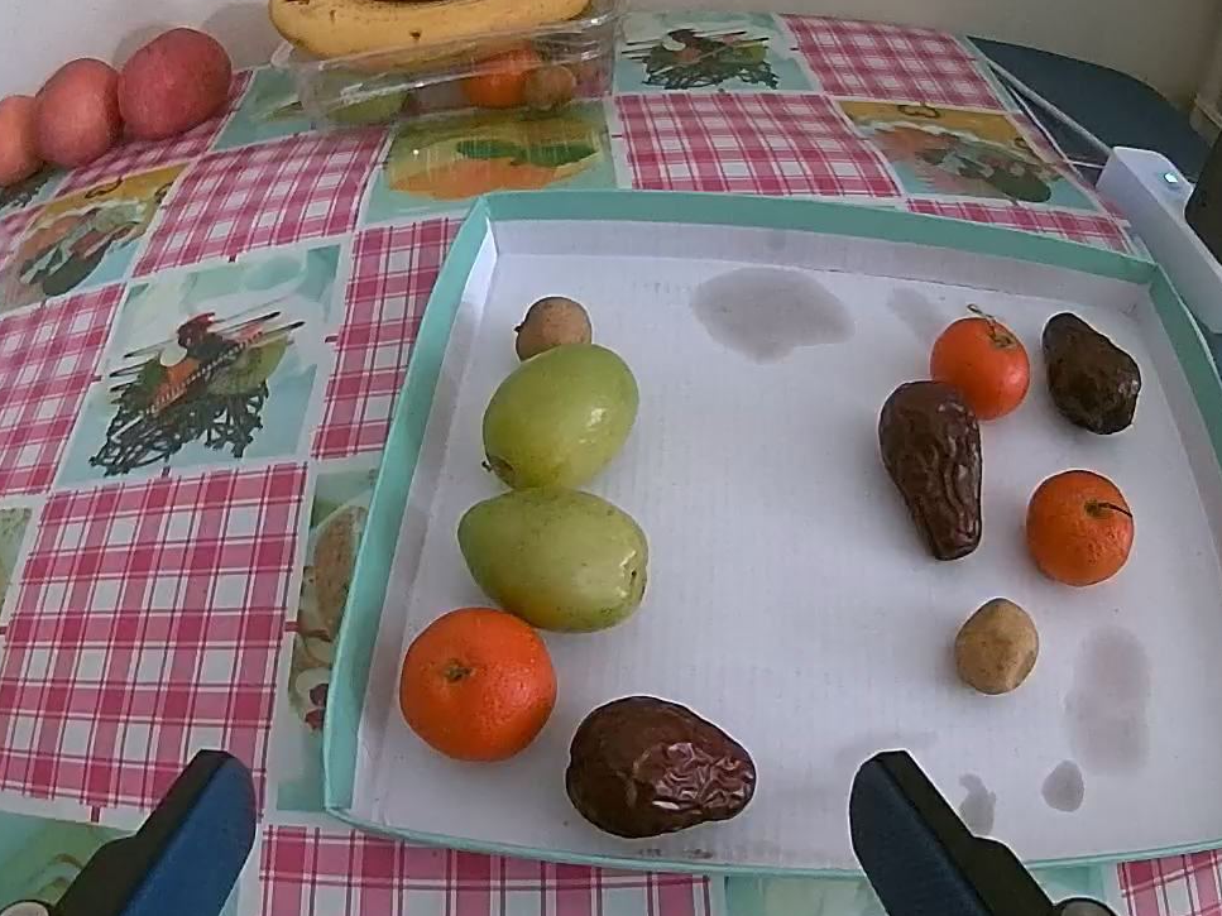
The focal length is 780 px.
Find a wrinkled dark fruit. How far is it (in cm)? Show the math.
Position in the image: (659, 785)
Endpoints: (564, 785), (741, 744)
Apparent span = sqrt((741 - 564)^2 + (785 - 744)^2) = 182 px
Actual span: about 4.4 cm
Depth = focal length * actual span / apparent span = 780 * 4.4 / 182 = 18.9 cm
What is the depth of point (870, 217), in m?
0.267
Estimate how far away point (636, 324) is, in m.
0.280
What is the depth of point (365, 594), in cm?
21.0
